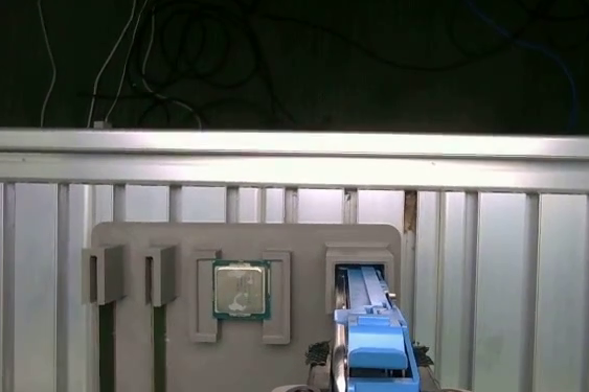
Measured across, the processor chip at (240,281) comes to 3 cm.
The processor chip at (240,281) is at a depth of 26 cm.
